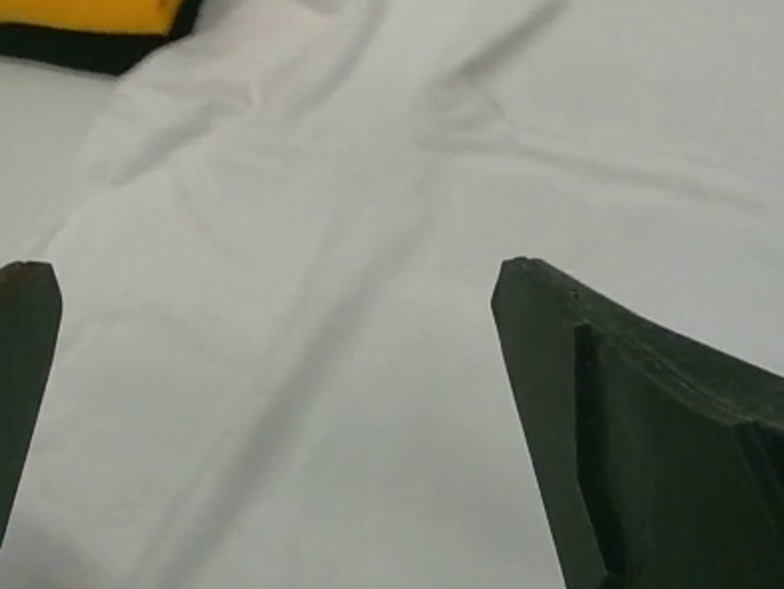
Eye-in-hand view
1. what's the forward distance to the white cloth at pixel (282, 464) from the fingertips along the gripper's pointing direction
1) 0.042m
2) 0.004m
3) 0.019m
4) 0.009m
1
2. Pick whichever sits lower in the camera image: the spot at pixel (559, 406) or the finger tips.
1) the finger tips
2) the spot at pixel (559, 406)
2
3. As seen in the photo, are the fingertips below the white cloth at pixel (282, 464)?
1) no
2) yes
1
